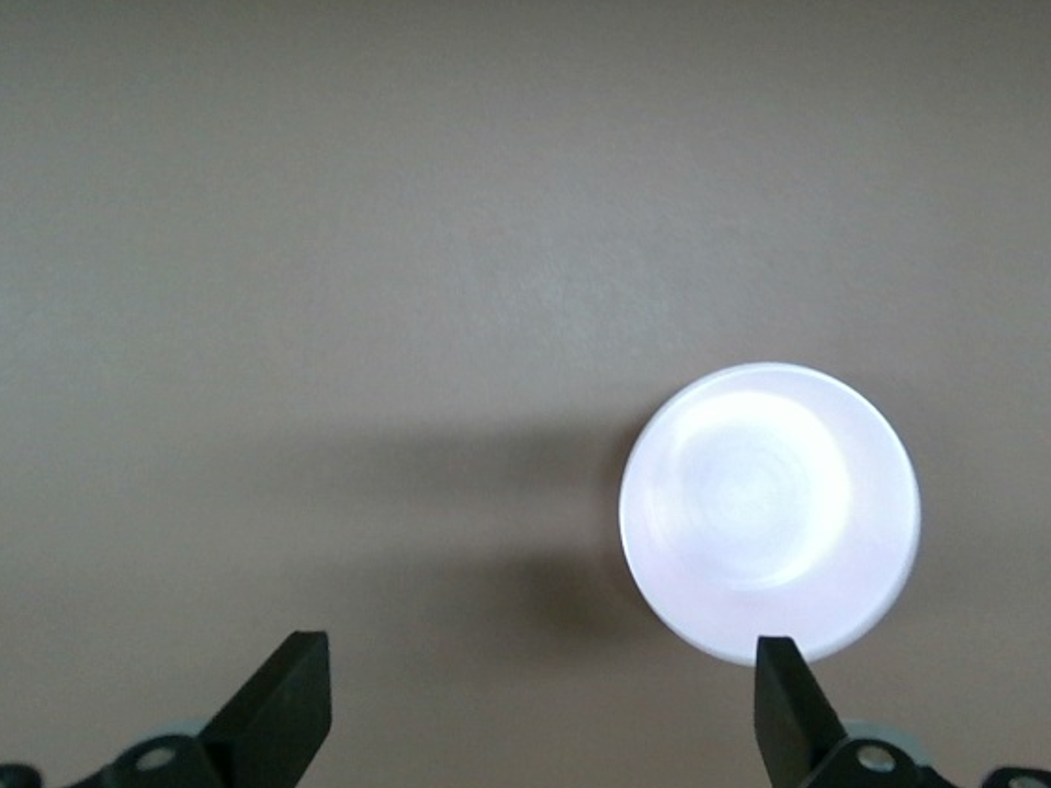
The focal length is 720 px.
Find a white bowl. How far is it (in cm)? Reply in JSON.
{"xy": [768, 503], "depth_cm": 32.9}
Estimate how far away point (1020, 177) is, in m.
0.327
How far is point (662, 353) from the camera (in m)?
0.329
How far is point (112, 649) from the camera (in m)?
0.332
